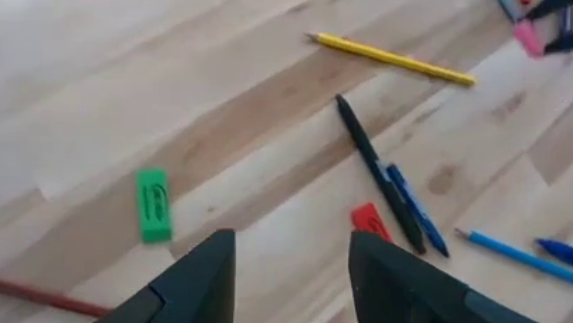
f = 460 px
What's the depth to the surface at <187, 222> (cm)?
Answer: 30.9 cm
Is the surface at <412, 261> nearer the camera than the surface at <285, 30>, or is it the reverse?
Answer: the surface at <412, 261>
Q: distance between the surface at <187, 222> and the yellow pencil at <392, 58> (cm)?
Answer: 23.1 cm
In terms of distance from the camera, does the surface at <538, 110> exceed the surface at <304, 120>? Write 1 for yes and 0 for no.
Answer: 1
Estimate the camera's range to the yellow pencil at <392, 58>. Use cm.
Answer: 40.9 cm
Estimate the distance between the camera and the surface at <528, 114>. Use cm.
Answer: 45.1 cm
